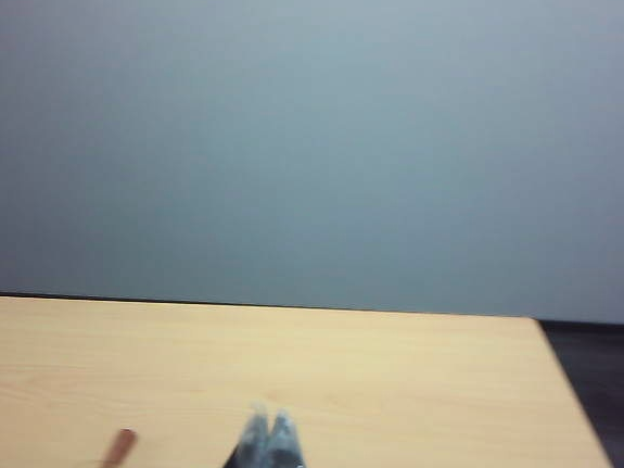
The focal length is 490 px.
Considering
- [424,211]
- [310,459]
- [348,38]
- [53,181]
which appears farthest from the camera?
[53,181]

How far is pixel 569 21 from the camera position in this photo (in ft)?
5.039

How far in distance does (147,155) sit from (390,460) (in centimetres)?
166.1

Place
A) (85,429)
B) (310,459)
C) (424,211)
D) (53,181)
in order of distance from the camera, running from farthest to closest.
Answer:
(53,181)
(424,211)
(85,429)
(310,459)

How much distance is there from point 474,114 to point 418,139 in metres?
0.203

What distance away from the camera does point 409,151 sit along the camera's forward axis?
1.761 m

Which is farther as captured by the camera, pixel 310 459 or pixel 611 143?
pixel 611 143

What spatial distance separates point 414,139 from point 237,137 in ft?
2.104

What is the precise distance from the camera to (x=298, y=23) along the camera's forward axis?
1630 millimetres

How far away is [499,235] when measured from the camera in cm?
185.4

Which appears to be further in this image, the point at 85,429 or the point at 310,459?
the point at 85,429

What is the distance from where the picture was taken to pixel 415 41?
1.608 m

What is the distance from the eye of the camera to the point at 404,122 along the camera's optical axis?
5.639 feet

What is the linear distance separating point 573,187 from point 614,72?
394mm

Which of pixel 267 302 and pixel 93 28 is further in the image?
pixel 267 302

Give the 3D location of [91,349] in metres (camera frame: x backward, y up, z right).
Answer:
(-0.681, -0.157, -0.300)

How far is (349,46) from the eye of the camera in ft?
5.373

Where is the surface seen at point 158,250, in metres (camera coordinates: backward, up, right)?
(-2.086, -0.068, -0.643)

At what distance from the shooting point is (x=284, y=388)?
0.594m

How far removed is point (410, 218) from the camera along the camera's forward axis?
6.139 feet

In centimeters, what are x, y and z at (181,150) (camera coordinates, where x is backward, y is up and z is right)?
(-187.0, 31.6, -49.1)

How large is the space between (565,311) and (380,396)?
165.9cm

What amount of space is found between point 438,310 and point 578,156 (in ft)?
2.552
